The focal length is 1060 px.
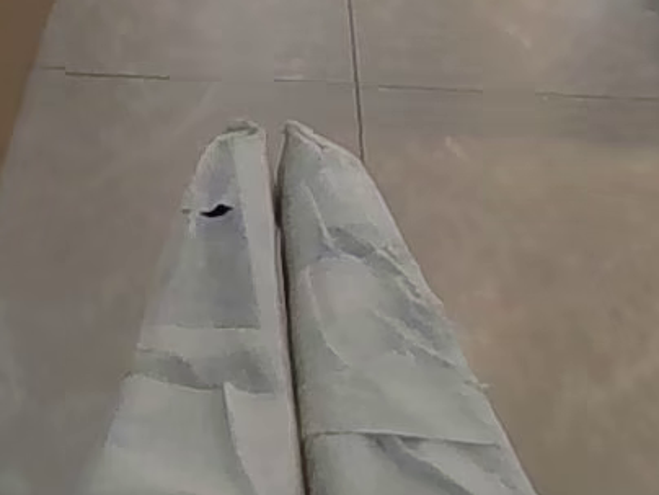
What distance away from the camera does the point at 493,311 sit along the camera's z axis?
1057 mm

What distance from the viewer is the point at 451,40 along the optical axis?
1.403 metres

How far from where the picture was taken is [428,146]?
48.67 inches

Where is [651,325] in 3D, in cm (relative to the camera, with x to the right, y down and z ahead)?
(29.9, 7.4, 106.7)

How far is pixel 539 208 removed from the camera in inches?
46.43

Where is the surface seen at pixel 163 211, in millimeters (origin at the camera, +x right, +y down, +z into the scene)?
(-179, -38, 1109)

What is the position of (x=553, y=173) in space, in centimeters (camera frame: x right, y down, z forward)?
(24.1, -8.2, 122.4)

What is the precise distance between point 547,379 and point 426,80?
1.547 feet

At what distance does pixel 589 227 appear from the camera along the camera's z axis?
1.161 m

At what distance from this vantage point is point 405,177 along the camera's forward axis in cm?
118.8

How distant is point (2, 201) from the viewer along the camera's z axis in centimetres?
109.0

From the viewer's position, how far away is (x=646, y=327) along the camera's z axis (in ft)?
3.499

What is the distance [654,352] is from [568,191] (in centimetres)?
22.9

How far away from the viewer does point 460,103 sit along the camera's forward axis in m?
1.301

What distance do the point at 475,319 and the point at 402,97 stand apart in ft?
1.186
